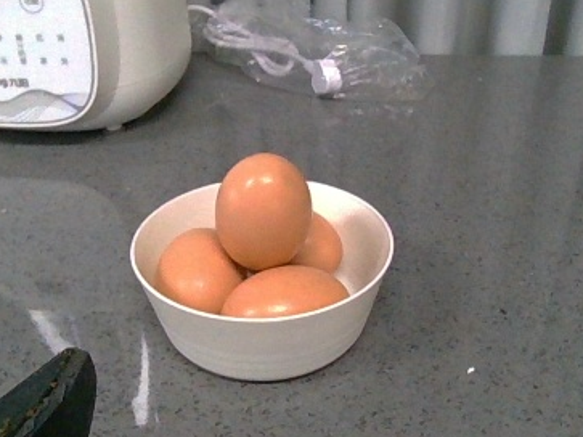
Could you tell me how far to the left or right the smooth brown egg located at (262, 208) is from the fingers (millimetres)?
Left by 20mm.

Could you tell me how far to the left or right the round white bowl located at (259, 347) is from the fingers (millimetres)?
Left by 21mm.

how far do the fingers have to go forward to get to the round white bowl located at (259, 347)
Report lengths in millimetres.
121mm.

how far is the smooth brown egg located at (262, 208) in front of gripper along the direction its pointing
Report lengths in millimetres.
159mm.

